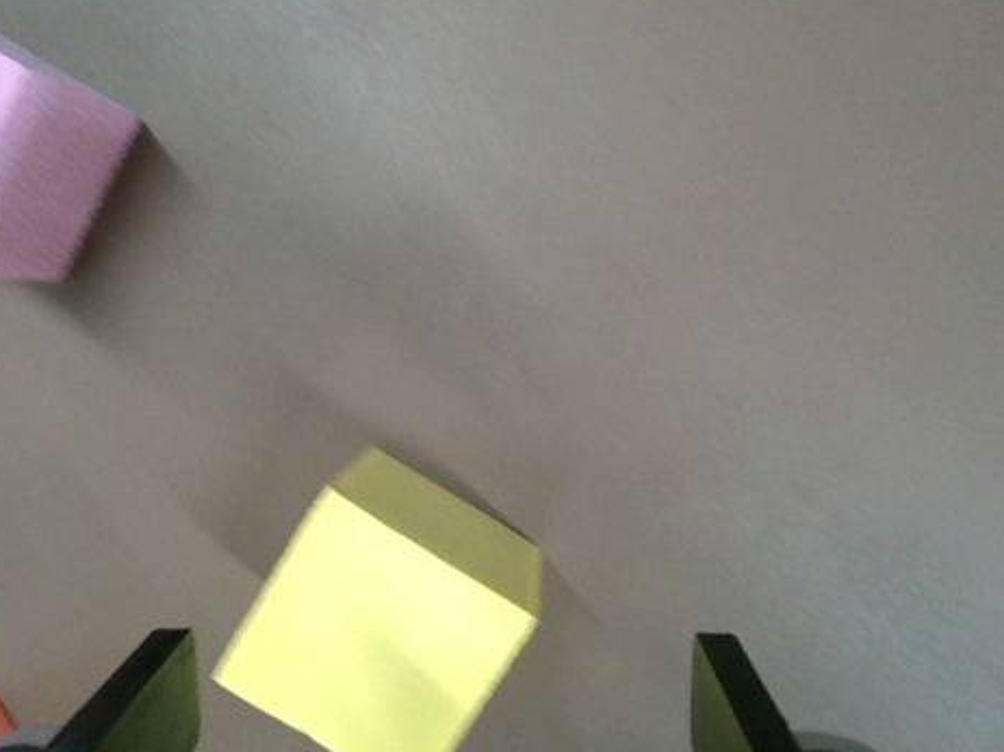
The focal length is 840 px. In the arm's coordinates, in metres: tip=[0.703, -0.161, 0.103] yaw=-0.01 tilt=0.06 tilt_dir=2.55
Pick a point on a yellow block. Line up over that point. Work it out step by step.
Yellow block: pixel (376, 638)
Where the gripper would land: (465, 599)
Error right in the picture ≈ -0.023 m
Error up in the picture ≈ -0.010 m
Picture right, in the arm's axes = (cos(yaw), sin(yaw)) = (cos(-0.01), sin(-0.01)) = (1.000, -0.010)
Picture up, in the arm's axes = (-sin(yaw), cos(yaw)) = (0.010, 1.000)
Move = error right × picture right + error up × picture up = -0.023 × (1.000, -0.010) + (-0.010) × (0.010, 1.000) = (-0.023, -0.010) m
Goal = tip + move = (0.703, -0.161) + (-0.023, -0.010) = (0.680, -0.171) m
Distance to move = √((-0.023)² + (-0.010)²) = 0.025 m
Already lined up (within 0.02 m)? 0.025 ≥ 0.02, so no
